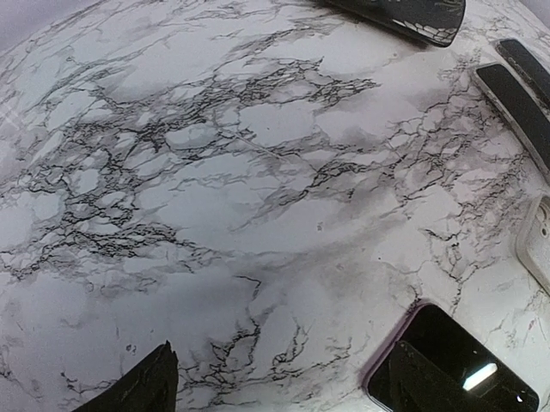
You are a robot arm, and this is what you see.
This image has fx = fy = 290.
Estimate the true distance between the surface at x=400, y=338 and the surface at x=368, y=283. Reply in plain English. Straight line: 4.0 cm.
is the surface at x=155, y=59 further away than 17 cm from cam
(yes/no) yes
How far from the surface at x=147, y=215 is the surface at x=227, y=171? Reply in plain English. About 6.3 cm.
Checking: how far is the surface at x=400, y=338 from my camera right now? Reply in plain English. Maybe 15.1 cm.
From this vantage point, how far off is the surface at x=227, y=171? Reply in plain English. I'd say 19.5 cm.
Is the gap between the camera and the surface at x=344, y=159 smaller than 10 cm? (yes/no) no
